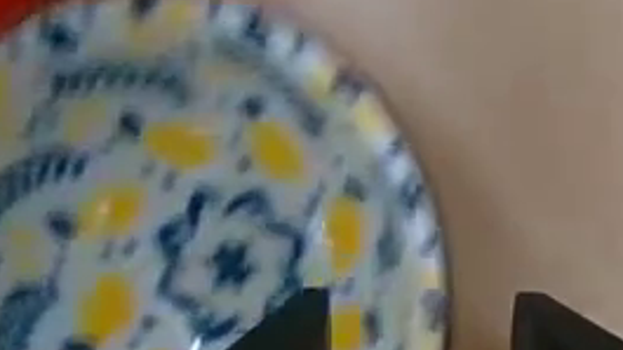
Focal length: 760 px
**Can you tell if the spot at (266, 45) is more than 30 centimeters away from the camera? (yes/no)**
No

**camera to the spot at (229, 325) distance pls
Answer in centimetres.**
19.8 centimeters

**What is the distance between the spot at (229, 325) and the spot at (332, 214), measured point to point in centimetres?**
4.2 centimeters

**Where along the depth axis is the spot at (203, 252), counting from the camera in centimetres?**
19.9 centimeters

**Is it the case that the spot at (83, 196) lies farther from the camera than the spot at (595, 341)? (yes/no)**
Yes

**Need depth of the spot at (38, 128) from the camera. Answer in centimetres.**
17.7 centimeters

